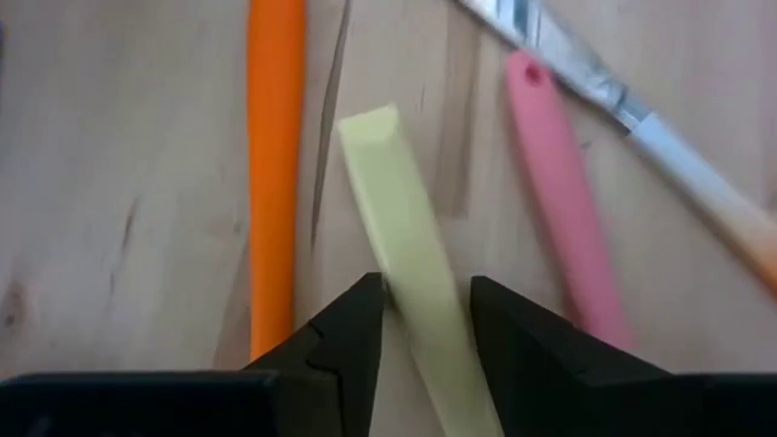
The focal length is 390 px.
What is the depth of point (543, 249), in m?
0.112
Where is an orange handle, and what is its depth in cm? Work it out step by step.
Location: (277, 158)
Edges: (249, 180), (296, 180)
Apparent size = 296 - 249 = 47 px
True size: about 1.3 cm
Depth = focal length * true size / apparent size = 390 * 1.3 / 47 = 10.8 cm
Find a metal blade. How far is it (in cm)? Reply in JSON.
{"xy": [571, 67], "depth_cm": 11.7}
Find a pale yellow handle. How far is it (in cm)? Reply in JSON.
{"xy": [407, 254], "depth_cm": 10.7}
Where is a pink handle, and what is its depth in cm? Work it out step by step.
Location: (560, 182)
Edges: (541, 212), (591, 194)
Apparent size = sqrt((591 - 541)^2 + (212 - 194)^2) = 53 px
True size: about 1.4 cm
Depth = focal length * true size / apparent size = 390 * 1.4 / 53 = 10.3 cm
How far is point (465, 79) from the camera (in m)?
0.121
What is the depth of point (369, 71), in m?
0.121
